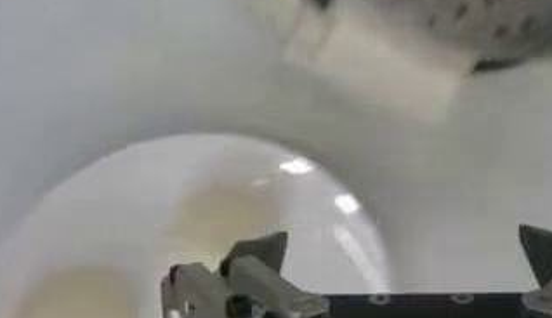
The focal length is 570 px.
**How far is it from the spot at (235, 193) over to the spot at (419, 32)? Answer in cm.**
22.7

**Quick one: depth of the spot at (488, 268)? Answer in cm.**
51.8

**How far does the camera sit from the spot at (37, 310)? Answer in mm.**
444

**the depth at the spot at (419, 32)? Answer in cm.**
28.0

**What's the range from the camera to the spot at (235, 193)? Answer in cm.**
46.1

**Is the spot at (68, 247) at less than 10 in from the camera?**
No.

